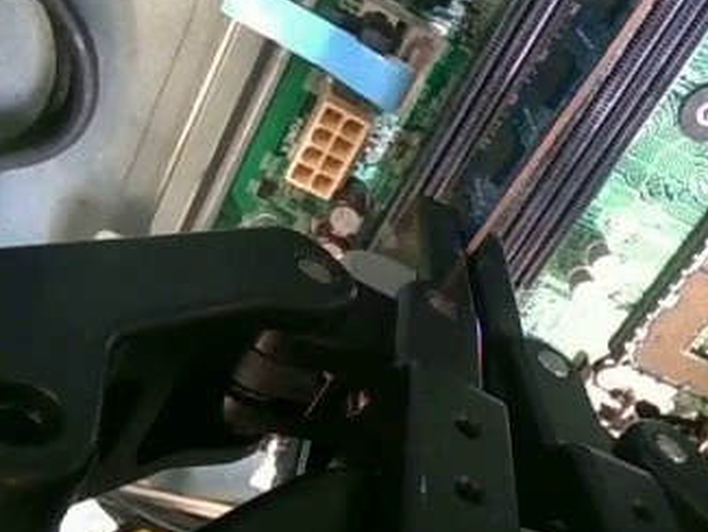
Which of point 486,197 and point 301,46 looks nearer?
point 301,46

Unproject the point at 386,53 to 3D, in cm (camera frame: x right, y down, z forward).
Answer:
(0.6, -3.9, 16.0)

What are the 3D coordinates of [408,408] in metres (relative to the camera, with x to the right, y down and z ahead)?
(0.006, 0.015, 0.093)

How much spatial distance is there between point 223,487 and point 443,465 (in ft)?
0.537

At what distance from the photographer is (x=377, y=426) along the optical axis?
0.326ft

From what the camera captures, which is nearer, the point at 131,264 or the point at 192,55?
the point at 131,264

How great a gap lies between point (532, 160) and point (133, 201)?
0.301ft

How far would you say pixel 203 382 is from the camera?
10.4cm

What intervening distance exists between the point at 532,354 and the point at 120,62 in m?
0.111

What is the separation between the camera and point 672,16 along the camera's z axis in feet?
0.517

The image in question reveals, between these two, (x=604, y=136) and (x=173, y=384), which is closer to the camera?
(x=173, y=384)

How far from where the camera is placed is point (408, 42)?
0.525ft

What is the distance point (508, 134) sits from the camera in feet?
0.557

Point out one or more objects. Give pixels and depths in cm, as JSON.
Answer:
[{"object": "ram", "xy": [595, 70], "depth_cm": 16.3}]

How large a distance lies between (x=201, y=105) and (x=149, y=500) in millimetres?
109

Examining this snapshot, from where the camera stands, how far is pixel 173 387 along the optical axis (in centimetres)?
10.0

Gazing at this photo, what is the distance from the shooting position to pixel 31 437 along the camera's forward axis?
0.072 meters

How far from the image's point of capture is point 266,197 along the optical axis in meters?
0.182
